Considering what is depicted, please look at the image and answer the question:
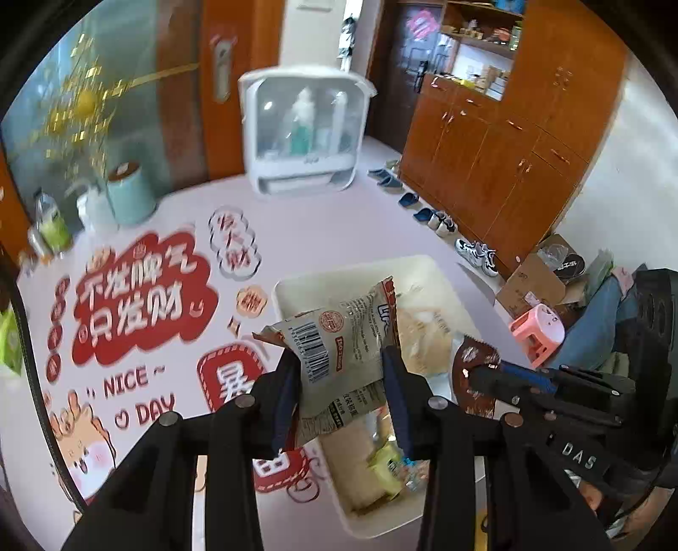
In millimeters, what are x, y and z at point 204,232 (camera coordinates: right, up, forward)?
(-273, 112, 483)

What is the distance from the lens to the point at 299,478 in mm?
253

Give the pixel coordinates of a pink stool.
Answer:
(538, 335)

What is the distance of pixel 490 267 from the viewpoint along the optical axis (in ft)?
5.209

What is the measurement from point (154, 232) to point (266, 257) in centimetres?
28.6

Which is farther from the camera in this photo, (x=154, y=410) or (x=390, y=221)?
(x=390, y=221)

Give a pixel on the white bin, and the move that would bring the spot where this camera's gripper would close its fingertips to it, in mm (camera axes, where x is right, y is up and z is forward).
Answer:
(288, 297), offset (-66, 21, 222)

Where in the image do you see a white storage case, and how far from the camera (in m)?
[303, 132], 0.490 m

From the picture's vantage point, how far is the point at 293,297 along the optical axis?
14.00 inches

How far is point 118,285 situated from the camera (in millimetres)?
374

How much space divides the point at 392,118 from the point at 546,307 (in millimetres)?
2578

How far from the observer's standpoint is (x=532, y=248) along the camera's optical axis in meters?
1.336

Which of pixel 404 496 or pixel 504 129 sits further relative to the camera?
pixel 504 129

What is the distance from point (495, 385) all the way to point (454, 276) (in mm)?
400

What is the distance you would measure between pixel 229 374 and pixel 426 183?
2.121 meters

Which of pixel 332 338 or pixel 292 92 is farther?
pixel 292 92

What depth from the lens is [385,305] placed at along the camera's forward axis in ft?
0.420

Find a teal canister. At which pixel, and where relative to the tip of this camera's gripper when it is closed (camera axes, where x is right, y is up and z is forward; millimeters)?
[129,195], offset (-462, 239, 288)

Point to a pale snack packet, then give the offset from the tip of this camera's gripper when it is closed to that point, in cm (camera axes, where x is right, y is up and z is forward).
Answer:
(335, 339), offset (-0.1, 1.2, -1.9)

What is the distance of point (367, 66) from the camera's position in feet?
7.193

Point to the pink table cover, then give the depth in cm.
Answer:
[140, 305], 35.9 cm

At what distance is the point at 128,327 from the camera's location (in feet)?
1.086

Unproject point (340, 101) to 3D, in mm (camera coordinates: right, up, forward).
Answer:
(7, 375, 431)
